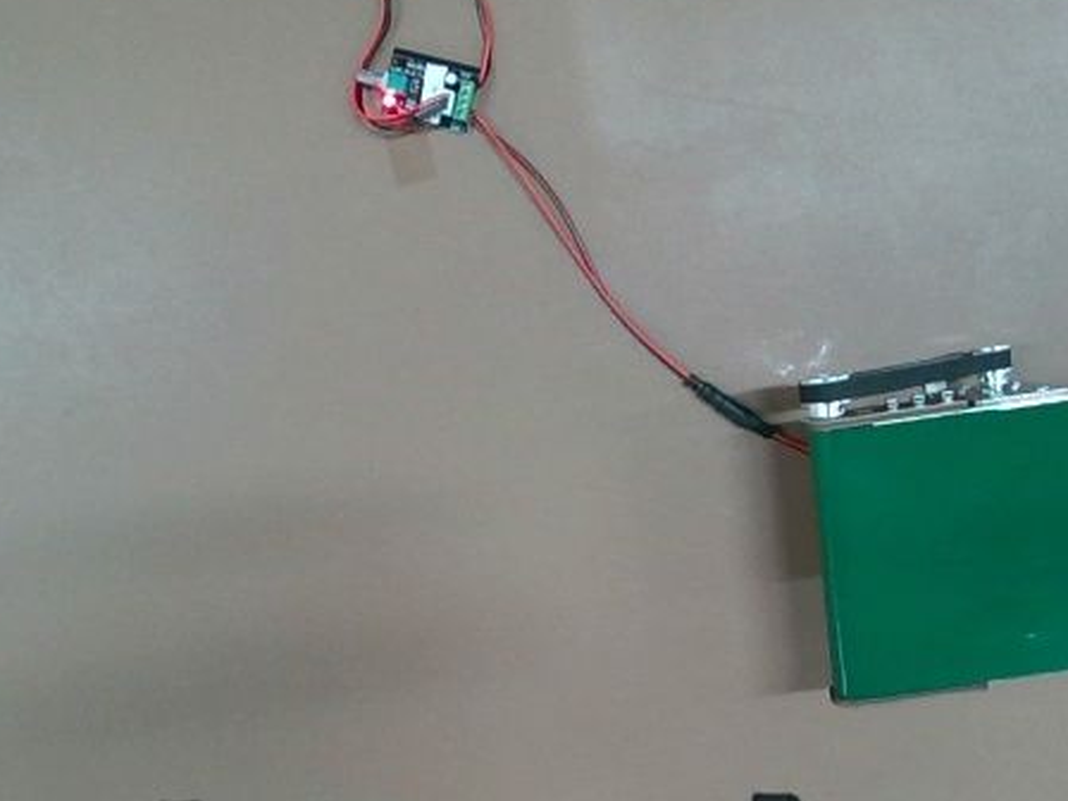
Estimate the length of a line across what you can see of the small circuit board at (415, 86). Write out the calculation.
Actual size ~ 5.0 cm
Opposite edges: (384, 78), (472, 102)
Size in the image = sqrt((472 - 384)**2 + (102 - 78)**2) = 91 px
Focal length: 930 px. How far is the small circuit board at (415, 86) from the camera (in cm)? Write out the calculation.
Distance from the camera = focal length * actual size / size in the image = 930 * 5.0 / 91 = 51.1 cm
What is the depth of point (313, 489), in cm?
55.3
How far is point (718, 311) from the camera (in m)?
0.535
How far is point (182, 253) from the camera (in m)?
0.531
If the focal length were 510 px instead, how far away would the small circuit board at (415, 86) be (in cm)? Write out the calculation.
Distance from the camera = focal length * actual size / size in the image = 510 * 5.0 / 91 = 28.0 cm
